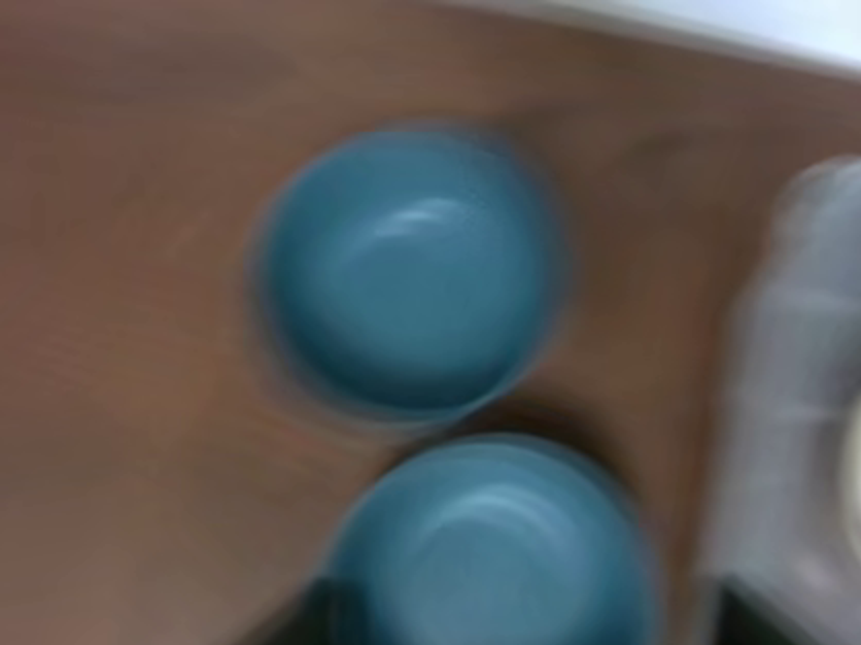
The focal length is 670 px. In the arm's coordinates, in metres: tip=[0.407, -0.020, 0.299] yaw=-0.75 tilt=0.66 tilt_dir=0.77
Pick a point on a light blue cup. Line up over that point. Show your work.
Light blue cup: pixel (491, 565)
Going straight down, the gripper lands at: (485, 532)
Error right in the picture ≈ 0.004 m
Error up in the picture ≈ -0.019 m
Picture right, in the arm's axes = (cos(yaw), sin(yaw)) = (cos(-0.75), sin(-0.75)) = (0.732, -0.682)
Picture up, in the arm's axes = (-sin(yaw), cos(yaw)) = (0.682, 0.732)
Move = error right × picture right + error up × picture up = 0.004 × (0.732, -0.682) + (-0.019) × (0.682, 0.732) = (-0.010, -0.017) m
New position = tip + move = (0.407, -0.020) + (-0.010, -0.017) = (0.397, -0.037) m
Distance to move = √((-0.010)² + (-0.017)²) = 0.01972 m
Lined up to begin with (within 0.02 m)? 0.01972 < 0.02, so yes
